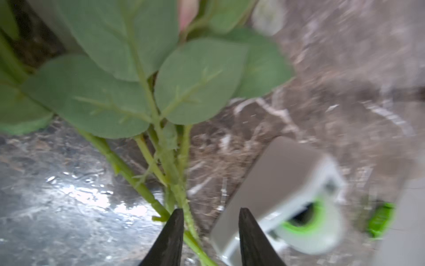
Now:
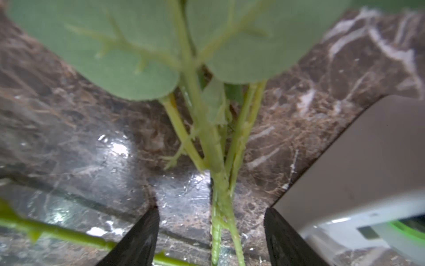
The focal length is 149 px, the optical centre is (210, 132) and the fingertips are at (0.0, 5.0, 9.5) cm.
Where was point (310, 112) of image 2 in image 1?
[229, 149]
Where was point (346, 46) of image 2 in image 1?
[244, 108]
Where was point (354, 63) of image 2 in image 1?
[251, 117]
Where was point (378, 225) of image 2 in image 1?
[276, 227]
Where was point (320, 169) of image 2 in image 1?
[246, 189]
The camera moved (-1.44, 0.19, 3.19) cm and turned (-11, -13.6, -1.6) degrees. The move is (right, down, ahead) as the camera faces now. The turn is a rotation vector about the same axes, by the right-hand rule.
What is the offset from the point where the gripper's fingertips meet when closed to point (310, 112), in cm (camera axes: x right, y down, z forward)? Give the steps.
Match in image 1: (229, 149)
Lens distortion: small
Without the rotation = (229, 149) rotated by (11, 13.6, 1.6) degrees = (267, 121)
Shift in x = 267 - 310 = -43 px
Pixels from centre = 267 - 210 = 57 px
Depth = (focal length * move right - pixels from centre * move ahead) / shift = (149 * (-1.44) - 57 * 3.19) / (-43) = (-214.56 - 181.83) / (-43) = -396.39 / (-43) = 9.2 cm
Right of the camera = (x - centre x) * depth / focal length = (310 - 210) * 9.2 / 149 = 6.2 cm
Down from the camera = (y - centre y) * depth / focal length = (112 - 132) * 9.2 / 149 = -1.2 cm
Offset = (right, down, depth) - fingertips = (6.2, -1.2, 9.2) - (0.0, 5.0, 9.5) = (6.2, -6.2, -0.3) cm
Between the fingers? no
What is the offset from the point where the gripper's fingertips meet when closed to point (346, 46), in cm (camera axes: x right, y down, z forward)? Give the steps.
Match in image 1: (244, 108)
Lens distortion: small
Without the rotation = (244, 108) rotated by (11, 13.6, 1.6) degrees = (289, 75)
Shift in x = 289 - 346 = -57 px
Pixels from centre = 289 - 210 = 79 px
Depth = (focal length * move right - pixels from centre * move ahead) / shift = (149 * (-1.44) - 79 * 3.19) / (-57) = (-214.56 - 252.01) / (-57) = -466.57 / (-57) = 8.2 cm
Right of the camera ≈ 7.5 cm
Down from the camera ≈ -4.5 cm
Offset = (right, down, depth) - fingertips = (7.5, -4.5, 8.2) - (0.0, 5.0, 9.5) = (7.5, -9.5, -1.3) cm
Between the fingers? no
